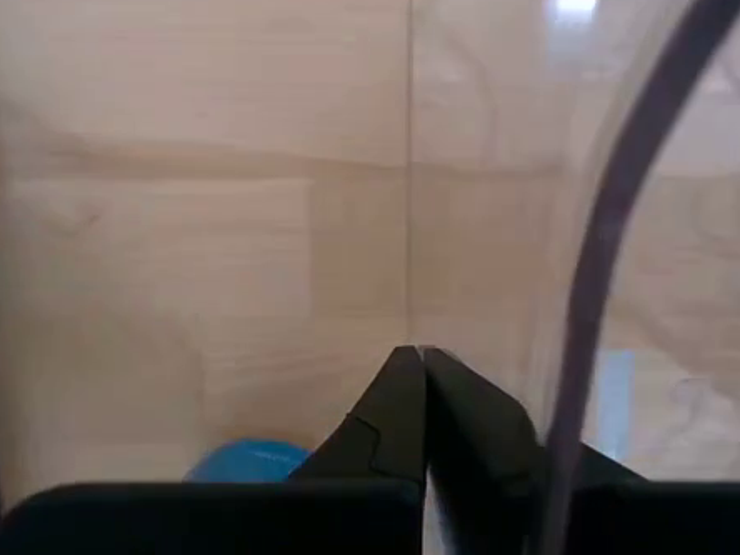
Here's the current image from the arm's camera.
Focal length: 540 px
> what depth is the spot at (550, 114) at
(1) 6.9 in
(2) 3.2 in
1
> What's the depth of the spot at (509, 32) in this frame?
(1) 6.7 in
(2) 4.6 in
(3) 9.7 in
1
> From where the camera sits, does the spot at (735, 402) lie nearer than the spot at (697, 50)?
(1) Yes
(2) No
2
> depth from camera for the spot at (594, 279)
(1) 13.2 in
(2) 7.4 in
2
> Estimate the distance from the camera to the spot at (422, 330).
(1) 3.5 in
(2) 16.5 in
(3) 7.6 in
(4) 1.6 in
3
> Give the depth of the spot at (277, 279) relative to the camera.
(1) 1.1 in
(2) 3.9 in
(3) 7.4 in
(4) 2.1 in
3
